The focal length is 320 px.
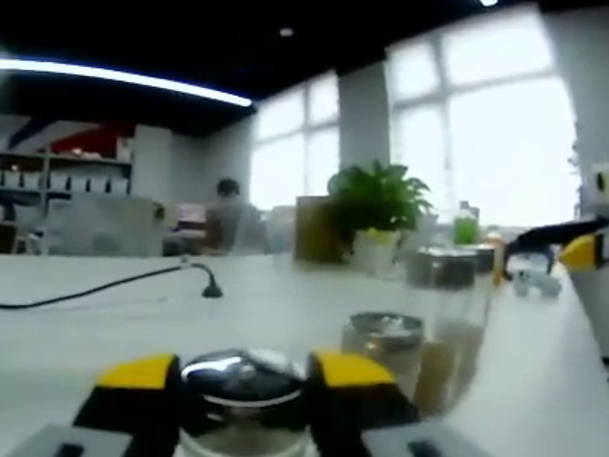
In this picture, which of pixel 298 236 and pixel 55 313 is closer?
pixel 55 313

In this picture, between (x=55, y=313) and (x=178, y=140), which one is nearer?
(x=55, y=313)

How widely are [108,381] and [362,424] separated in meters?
0.071

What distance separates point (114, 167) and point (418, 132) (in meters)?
4.359

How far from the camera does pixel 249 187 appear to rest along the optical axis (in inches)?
179.19

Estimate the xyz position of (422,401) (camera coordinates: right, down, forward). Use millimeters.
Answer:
(94, 127, 201)

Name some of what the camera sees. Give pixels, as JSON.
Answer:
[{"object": "seated person", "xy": [231, 217]}]

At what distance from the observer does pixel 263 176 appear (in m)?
4.340

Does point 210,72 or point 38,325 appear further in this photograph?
point 210,72

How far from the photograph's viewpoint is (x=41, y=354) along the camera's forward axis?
20.2 centimetres

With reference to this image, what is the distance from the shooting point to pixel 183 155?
203.37 inches

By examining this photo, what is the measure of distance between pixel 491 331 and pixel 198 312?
1.406 ft

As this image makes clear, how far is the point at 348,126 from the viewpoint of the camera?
321.6 cm

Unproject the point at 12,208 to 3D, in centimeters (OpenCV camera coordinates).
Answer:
(-421.0, -25.0, 316.9)

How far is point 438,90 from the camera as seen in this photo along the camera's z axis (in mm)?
2469

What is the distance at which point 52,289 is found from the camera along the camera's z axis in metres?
0.418

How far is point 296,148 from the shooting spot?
3.862 m

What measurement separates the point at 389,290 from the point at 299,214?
61.3cm
